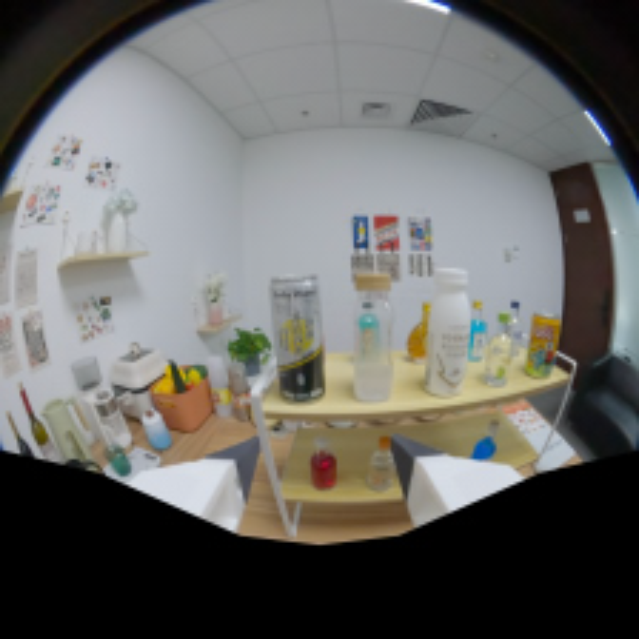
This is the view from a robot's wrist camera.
Question: Give me the depth of the red can at column 323, row 469.
Answer: It's roughly 12.1 inches from the lens.

Question: What distance is there between the desk at column 201, row 440 and the white bottle at column 449, row 335?
Answer: That's roughly 29.1 inches.

Question: How far do you reckon the dark can at column 298, row 340 is from the surface at column 335, row 466?
Answer: Straight line: 8.1 inches.

